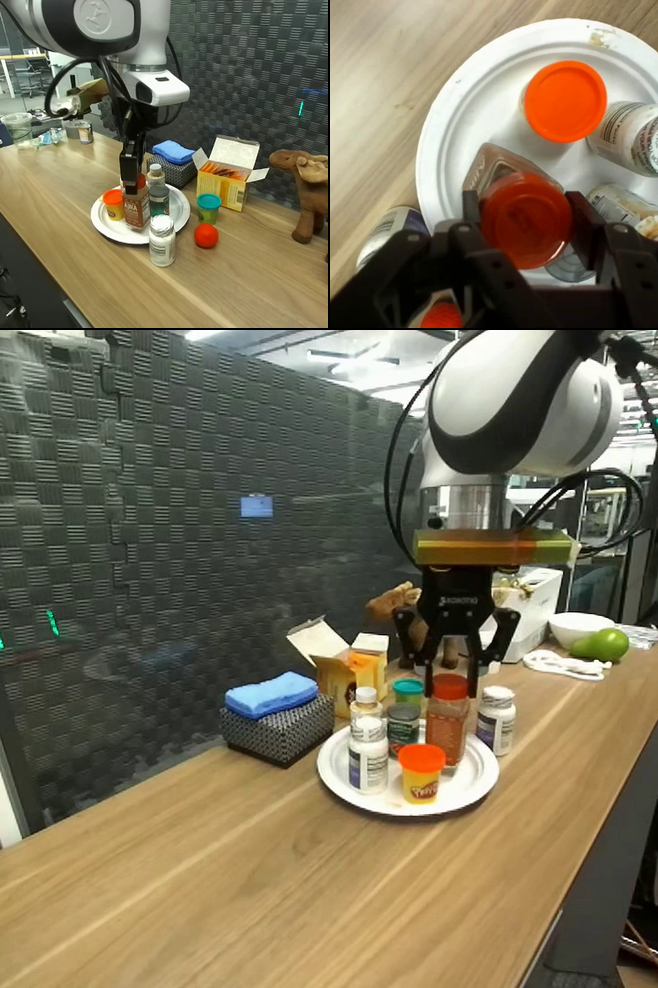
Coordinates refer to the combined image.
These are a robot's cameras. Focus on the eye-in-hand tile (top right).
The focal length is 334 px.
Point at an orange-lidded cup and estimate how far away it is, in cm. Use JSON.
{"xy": [565, 101], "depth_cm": 20.7}
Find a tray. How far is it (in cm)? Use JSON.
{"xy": [449, 123], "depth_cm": 24.4}
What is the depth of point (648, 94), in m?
0.252
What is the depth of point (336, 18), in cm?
24.4
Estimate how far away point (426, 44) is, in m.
0.249
